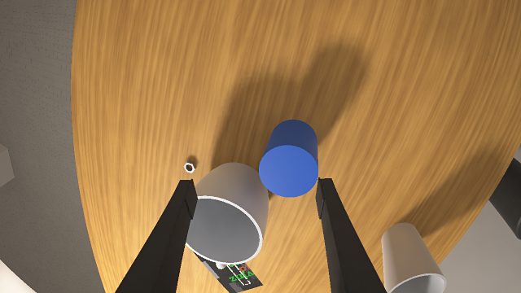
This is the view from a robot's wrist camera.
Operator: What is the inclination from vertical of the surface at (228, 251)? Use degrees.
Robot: 1
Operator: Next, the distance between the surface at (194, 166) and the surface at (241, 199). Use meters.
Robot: 0.099
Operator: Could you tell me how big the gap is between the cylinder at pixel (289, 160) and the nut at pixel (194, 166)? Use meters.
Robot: 0.094
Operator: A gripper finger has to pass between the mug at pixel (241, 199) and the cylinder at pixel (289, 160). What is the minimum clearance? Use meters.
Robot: 0.022
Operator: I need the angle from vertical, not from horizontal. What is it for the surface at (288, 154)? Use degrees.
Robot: 90
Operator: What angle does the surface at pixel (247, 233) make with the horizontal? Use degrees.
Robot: 85
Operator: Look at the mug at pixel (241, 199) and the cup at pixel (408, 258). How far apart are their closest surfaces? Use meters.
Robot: 0.141
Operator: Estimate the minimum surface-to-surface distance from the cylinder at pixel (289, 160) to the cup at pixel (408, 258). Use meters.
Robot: 0.135
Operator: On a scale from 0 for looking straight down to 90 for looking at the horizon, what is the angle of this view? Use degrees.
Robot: 26
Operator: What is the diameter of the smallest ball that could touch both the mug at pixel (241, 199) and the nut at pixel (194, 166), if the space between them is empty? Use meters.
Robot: 0.017
